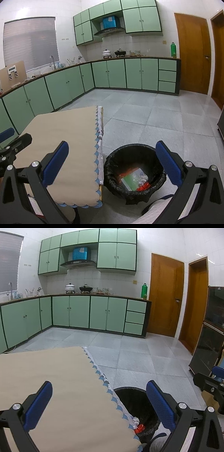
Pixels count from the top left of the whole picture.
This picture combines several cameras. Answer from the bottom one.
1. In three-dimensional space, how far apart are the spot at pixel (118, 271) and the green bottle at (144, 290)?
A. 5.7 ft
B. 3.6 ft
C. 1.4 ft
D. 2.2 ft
D.
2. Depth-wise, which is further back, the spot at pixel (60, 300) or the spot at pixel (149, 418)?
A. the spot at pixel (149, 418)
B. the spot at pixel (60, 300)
B.
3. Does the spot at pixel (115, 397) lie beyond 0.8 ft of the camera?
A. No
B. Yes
B.
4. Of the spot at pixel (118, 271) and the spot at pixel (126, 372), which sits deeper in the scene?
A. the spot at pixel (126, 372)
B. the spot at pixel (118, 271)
B.
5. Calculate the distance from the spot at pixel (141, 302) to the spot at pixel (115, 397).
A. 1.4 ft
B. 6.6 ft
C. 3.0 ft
B.
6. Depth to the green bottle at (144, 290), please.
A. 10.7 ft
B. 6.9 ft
B.
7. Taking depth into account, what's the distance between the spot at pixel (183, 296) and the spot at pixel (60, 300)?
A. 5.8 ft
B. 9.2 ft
B.
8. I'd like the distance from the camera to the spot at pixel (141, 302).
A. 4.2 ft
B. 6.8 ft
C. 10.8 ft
B.
